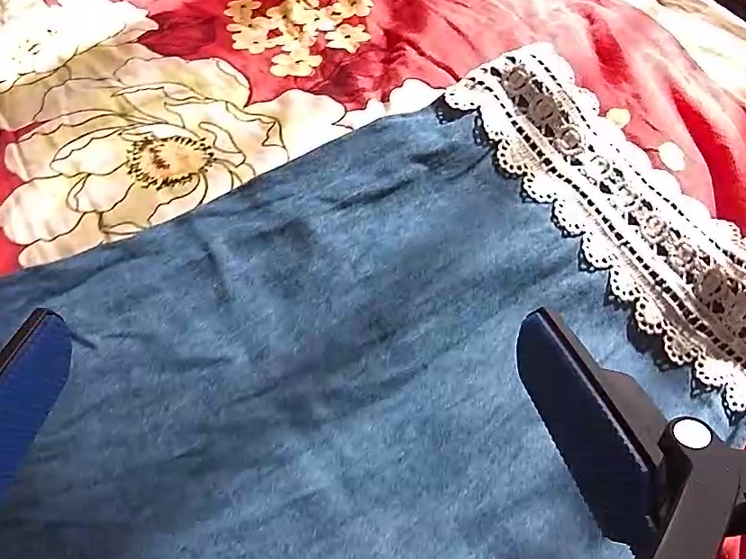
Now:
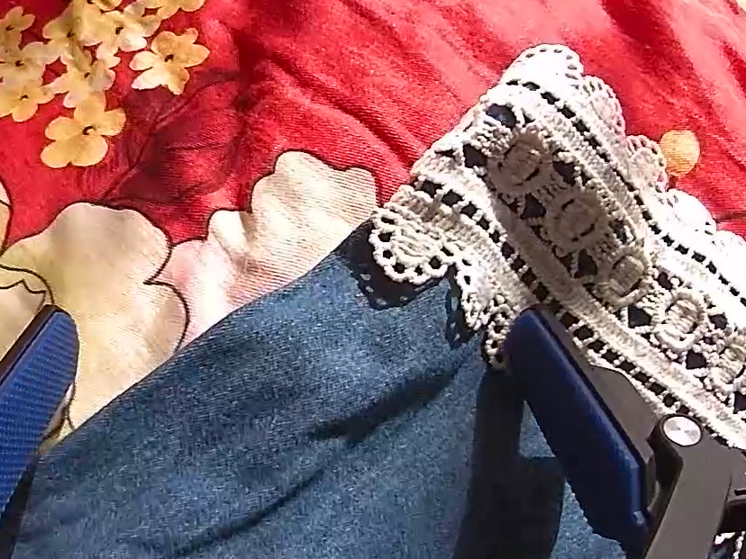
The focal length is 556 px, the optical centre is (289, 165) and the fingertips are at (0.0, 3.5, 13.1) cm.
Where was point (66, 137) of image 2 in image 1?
[285, 63]
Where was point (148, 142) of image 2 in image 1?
[335, 70]
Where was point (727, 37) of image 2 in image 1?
[671, 73]
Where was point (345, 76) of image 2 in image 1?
[441, 53]
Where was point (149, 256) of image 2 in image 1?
[334, 114]
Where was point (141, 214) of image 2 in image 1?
[330, 98]
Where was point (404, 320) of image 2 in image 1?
[454, 124]
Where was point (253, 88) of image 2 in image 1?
[394, 54]
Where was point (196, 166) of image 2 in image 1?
[361, 82]
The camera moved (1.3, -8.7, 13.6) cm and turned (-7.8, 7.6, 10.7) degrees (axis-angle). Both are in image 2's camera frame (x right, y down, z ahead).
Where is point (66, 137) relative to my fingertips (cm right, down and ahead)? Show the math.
In image 1: (285, 63)
Lens distortion: small
Without the rotation = (285, 63) rotated by (7.8, -7.6, -10.7) degrees = (182, -9)
Parallax in y = -9 - 137 = -146 px
Pixels from centre = -9 - 165 = -174 px
Depth = (focal length * move down - pixels from centre * move ahead) / parallax = (556 * (-8.7) - (-174) * 13.6) / (-146) = (-4837.2 - (-2366.4)) / (-146) = -2470.8 / (-146) = 16.9 cm
Right of the camera ~ -7.2 cm
Down from the camera ~ -0.9 cm
Offset = (right, down, depth) - fingertips = (-7.2, -0.9, 16.9) - (0.0, 3.5, 13.1) = (-7.2, -4.4, 3.8) cm
Between the fingers? no
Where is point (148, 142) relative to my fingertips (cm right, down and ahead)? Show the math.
In image 1: (335, 70)
Lens distortion: small
Without the rotation = (335, 70) rotated by (7.8, -7.6, -10.7) degrees = (235, -10)
Parallax in y = -10 - 142 = -152 px
Pixels from centre = -10 - 165 = -175 px
Depth = (focal length * move down - pixels from centre * move ahead) / parallax = (556 * (-8.7) - (-175) * 13.6) / (-152) = (-4837.2 - (-2380)) / (-152) = -2457.2 / (-152) = 16.2 cm
Right of the camera = (x - centre x) * depth / focal length = (148 - 289) * 16.2 / 556 = -4.1 cm
Down from the camera = (y - centre y) * depth / focal length = (142 - 165) * 16.2 / 556 = -0.7 cm
Offset = (right, down, depth) - fingertips = (-4.1, -0.7, 16.2) - (0.0, 3.5, 13.1) = (-4.1, -4.2, 3.1) cm
Between the fingers? no
